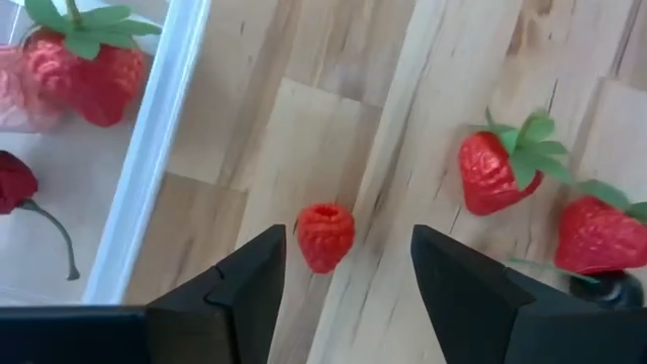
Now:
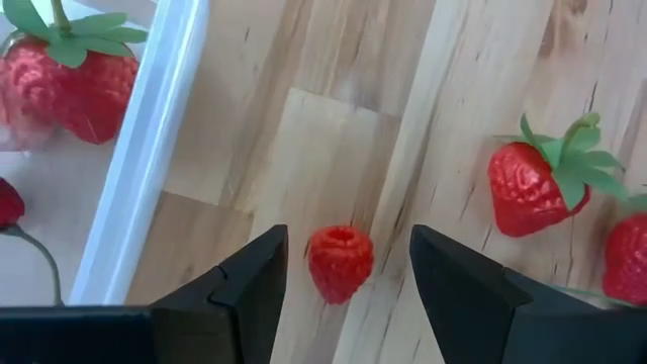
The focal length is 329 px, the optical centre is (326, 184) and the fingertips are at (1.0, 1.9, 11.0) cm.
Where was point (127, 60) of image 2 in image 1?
[134, 51]
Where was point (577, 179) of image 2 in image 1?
[530, 165]
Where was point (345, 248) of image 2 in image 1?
[329, 223]
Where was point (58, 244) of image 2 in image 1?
[71, 219]
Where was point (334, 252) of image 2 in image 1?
[320, 227]
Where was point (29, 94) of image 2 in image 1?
[47, 82]
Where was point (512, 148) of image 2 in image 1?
[478, 136]
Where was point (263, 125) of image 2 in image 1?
[257, 112]
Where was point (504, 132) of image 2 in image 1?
[475, 122]
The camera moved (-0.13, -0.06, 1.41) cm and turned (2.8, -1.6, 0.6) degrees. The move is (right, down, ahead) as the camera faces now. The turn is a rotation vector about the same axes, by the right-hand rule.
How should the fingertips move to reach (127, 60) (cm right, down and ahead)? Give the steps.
Match in image 1: (134, 51)
Lens distortion: small
With the camera's turn undone = (134, 51) rotated by (-2.8, 1.6, -0.6) degrees = (148, 73)
Parallax in x = 148 − 127 = 21 px
Pixels from centre = 148 − 326 = -178 px
Depth = (focal length × move right − pixels from centre × move ahead) ÷ parallax = (329 × (-0.13) − (-178) × 1.41) ÷ 21 = (-42.77 − (-250.98)) ÷ 21 = 208.21 ÷ 21 = 9.9 cm
Right of the camera = (x − centre x) × depth ÷ focal length = (127 − 326) × 9.9 ÷ 329 = -6.0 cm
Down from the camera = (y − centre y) × depth ÷ focal length = (60 − 184) × 9.9 ÷ 329 = -3.7 cm
Offset = (right, down, depth) − fingertips = (-6.0, -3.7, 9.9) − (1.0, 1.9, 11.0) = (-7.0, -5.6, -1.1) cm
Is that point where the fingertips would close? no
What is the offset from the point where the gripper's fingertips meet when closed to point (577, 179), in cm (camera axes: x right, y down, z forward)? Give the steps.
Match in image 1: (530, 165)
Lens distortion: small
With the camera's turn undone = (530, 165) rotated by (-2.8, 1.6, -0.6) degrees = (542, 179)
Parallax in x = 542 − 577 = -35 px
Pixels from centre = 542 − 326 = 216 px
Depth = (focal length × move right − pixels from centre × move ahead) ÷ parallax = (329 × (-0.13) − 216 × 1.41) ÷ (-35) = (-42.77 − 304.56) ÷ (-35) = -347.33 ÷ (-35) = 9.9 cm
Right of the camera = (x − centre x) × depth ÷ focal length = (577 − 326) × 9.9 ÷ 329 = 7.6 cm
Down from the camera = (y − centre y) × depth ÷ focal length = (179 − 184) × 9.9 ÷ 329 = -0.2 cm
Offset = (right, down, depth) − fingertips = (7.6, -0.2, 9.9) − (1.0, 1.9, 11.0) = (6.6, -2.1, -1.1) cm
Is that point where the fingertips would close? no
